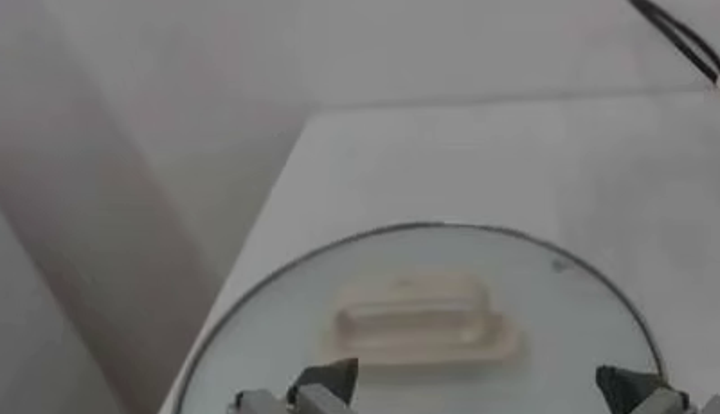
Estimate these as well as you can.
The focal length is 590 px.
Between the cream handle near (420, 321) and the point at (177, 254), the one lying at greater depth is the point at (177, 254).
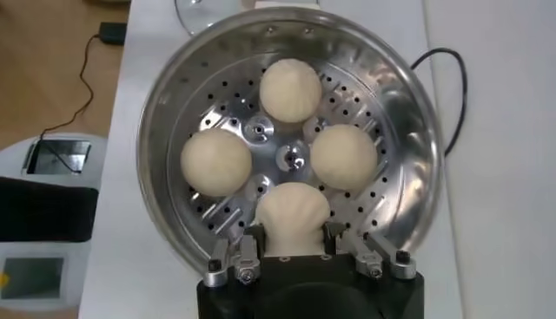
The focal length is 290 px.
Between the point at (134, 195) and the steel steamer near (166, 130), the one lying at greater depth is the point at (134, 195).
